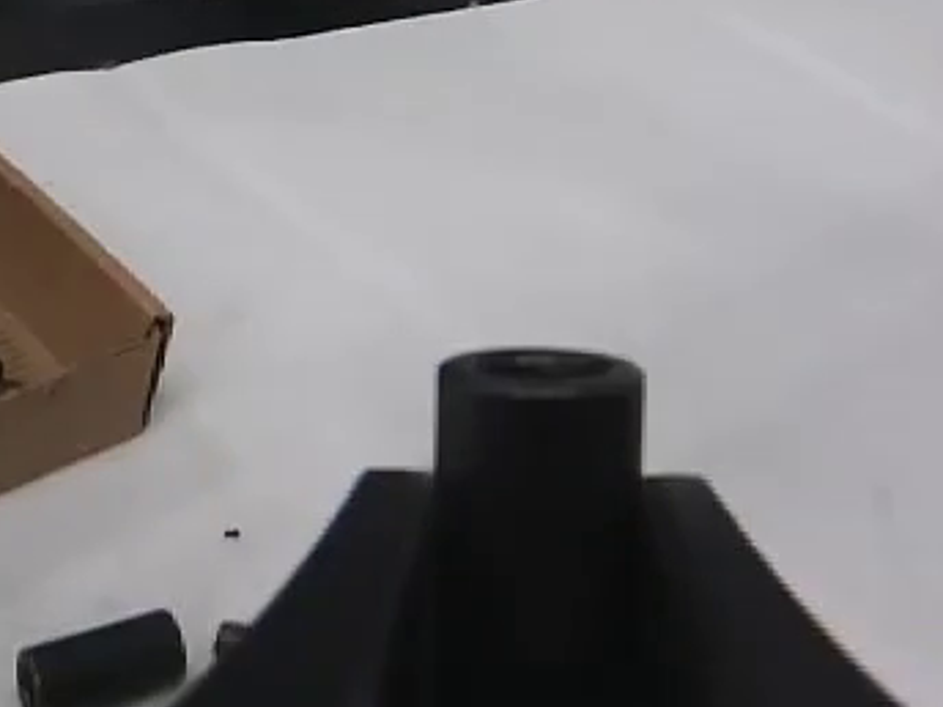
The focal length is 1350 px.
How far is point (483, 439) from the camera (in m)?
0.095
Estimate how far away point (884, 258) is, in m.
0.590
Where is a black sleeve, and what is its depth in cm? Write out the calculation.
Pixel: (541, 406)
Endpoints: (431, 575), (640, 575)
Span in pixels = 640 - 431 = 209 px
Actual span ~ 1.5 cm
Distance = focal length * actual span / span in pixels = 1350 * 1.5 / 209 = 9.7 cm
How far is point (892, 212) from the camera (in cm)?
63.1
